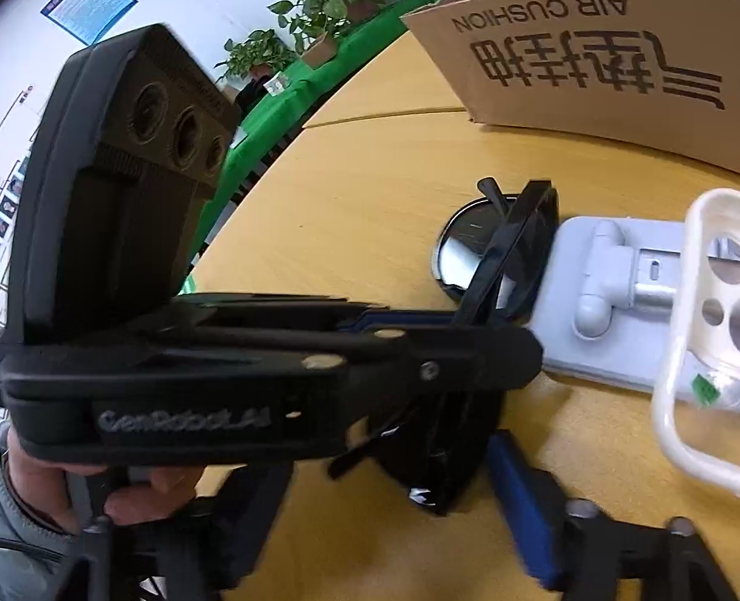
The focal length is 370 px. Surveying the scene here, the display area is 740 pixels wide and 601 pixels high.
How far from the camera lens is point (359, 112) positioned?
1.294ft

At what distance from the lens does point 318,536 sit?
0.465ft

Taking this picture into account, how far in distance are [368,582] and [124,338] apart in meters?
0.125

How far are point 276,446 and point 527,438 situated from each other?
0.297 ft

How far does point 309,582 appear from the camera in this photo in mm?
130

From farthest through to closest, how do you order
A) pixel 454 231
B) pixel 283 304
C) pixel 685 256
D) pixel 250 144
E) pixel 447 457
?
pixel 250 144 > pixel 454 231 > pixel 283 304 > pixel 447 457 > pixel 685 256

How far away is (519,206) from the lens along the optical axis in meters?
0.130

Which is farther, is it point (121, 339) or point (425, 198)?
point (425, 198)

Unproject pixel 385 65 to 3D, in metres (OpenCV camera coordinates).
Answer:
(0.017, -0.346, 0.462)

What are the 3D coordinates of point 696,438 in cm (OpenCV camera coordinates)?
(9.9, 4.0, 7.3)

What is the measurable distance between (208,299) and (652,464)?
16.5 centimetres

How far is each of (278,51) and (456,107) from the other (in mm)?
1876

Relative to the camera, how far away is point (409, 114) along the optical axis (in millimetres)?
313

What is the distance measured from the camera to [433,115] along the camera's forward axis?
281 millimetres

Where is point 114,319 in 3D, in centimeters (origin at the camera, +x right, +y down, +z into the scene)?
(-6.9, 0.3, 8.2)

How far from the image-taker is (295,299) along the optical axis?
133 millimetres

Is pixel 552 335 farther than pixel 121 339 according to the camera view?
Yes

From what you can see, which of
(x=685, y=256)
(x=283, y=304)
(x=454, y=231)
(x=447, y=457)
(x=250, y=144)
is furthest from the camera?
(x=250, y=144)

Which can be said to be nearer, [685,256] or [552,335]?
[685,256]

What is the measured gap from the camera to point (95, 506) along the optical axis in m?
0.085

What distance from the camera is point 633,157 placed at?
13.8 centimetres

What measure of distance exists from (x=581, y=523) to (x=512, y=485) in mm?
25

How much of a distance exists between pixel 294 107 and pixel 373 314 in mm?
920
